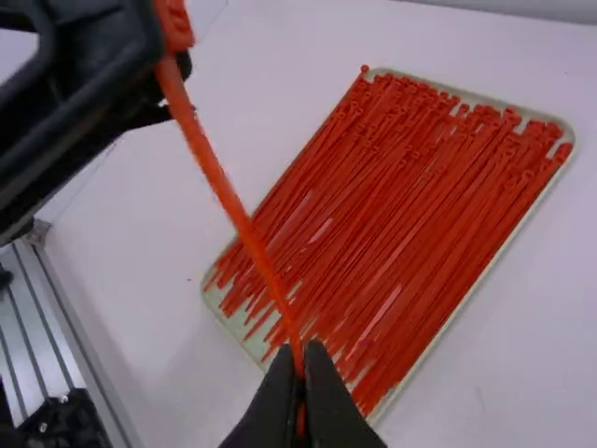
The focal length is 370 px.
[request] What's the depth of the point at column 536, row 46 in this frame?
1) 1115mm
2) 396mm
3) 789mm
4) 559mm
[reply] 2)
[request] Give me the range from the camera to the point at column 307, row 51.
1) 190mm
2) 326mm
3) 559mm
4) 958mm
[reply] 3)
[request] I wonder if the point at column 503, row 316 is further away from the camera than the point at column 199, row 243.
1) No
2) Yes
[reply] 1)
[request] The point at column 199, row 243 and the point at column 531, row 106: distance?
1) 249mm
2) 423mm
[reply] 2)
